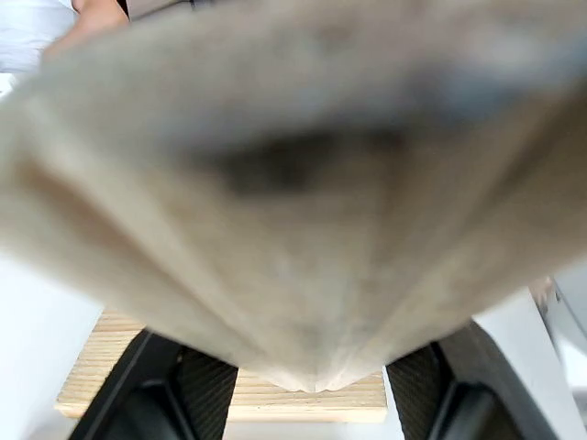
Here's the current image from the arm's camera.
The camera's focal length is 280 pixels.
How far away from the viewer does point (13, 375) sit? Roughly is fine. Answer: It's 24 centimetres away.
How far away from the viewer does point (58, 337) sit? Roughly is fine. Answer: It's 26 centimetres away.
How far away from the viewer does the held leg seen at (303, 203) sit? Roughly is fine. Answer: It's 4 centimetres away.
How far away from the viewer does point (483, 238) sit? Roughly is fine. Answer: It's 4 centimetres away.
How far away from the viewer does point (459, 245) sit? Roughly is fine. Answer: It's 4 centimetres away.
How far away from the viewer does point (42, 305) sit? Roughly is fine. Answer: It's 28 centimetres away.
